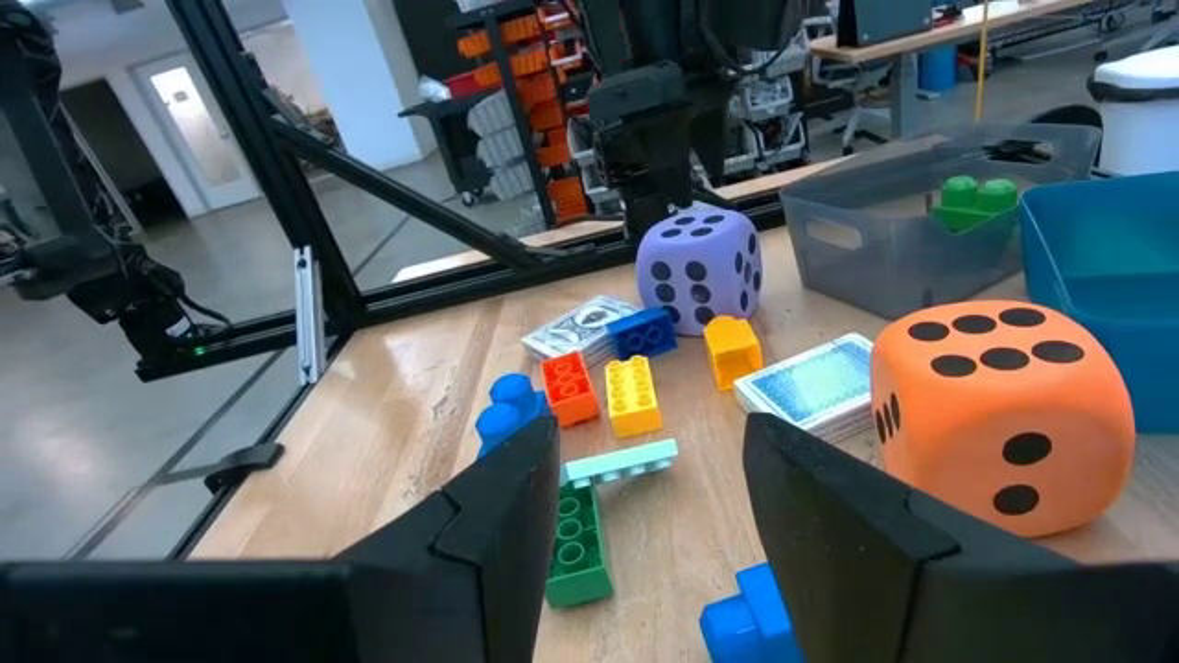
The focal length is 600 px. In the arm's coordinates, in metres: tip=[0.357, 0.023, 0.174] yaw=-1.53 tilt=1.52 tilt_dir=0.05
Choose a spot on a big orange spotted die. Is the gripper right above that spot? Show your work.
Big orange spotted die: at (1001, 396)
Spot straight below the gripper: below the picture
Error right in the picture ≈ 0.127 m
Error up in the picture ≈ 0.106 m
Picture right, in the arm's axes = (cos(yaw), sin(yaw)) = (cos(-1.53), sin(-1.53)) = (0.041, -0.999)
Picture up, in the arm's axes = (-sin(yaw), cos(yaw)) = (0.999, 0.041)
Move = error right · picture right + error up · picture up = 0.127 · (0.041, -0.999) + 0.106 · (0.999, 0.041) = (0.111, -0.123) m
New position = tip + move = (0.357, 0.023) + (0.111, -0.123) = (0.468, -0.100) m
Length of the move = √(0.111² + (-0.123)²) = 0.166 m
Lined up (within 0.02 m)? 0.166 ≥ 0.02, so no
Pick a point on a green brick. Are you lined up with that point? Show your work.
Green brick: at (579, 586)
Spot straight below the gripper: below the picture
Error right in the picture ≈ -0.058 m
Error up in the picture ≈ 0.114 m
Picture right, in the arm's axes = (cos(yaw), sin(yaw)) = (cos(-1.53), sin(-1.53)) = (0.041, -0.999)
Picture up, in the arm's axes = (-sin(yaw), cos(yaw)) = (0.999, 0.041)
Move = error right · picture right + error up · picture up = -0.058 · (0.041, -0.999) + 0.114 · (0.999, 0.041) = (0.112, 0.063) m
New position = tip + move = (0.357, 0.023) + (0.112, 0.063) = (0.469, 0.086) m
Length of the move = √(0.112² + 0.063²) = 0.129 m
Lined up (within 0.02 m)? 0.129 ≥ 0.02, so no
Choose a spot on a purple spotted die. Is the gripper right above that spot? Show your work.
Purple spotted die: at (697, 264)
Spot straight below the gripper: below the picture
Error right in the picture ≈ 0.046 m
Error up in the picture ≈ 0.331 m
Picture right, in the arm's axes = (cos(yaw), sin(yaw)) = (cos(-1.53), sin(-1.53)) = (0.041, -0.999)
Picture up, in the arm's axes = (-sin(yaw), cos(yaw)) = (0.999, 0.041)
Move = error right · picture right + error up · picture up = 0.046 · (0.041, -0.999) + 0.331 · (0.999, 0.041) = (0.333, -0.032) m
New position = tip + move = (0.357, 0.023) + (0.333, -0.032) = (0.690, -0.009) m
Length of the move = √(0.333² + (-0.032)²) = 0.335 m
Lined up (within 0.02 m)? 0.335 ≥ 0.02, so no
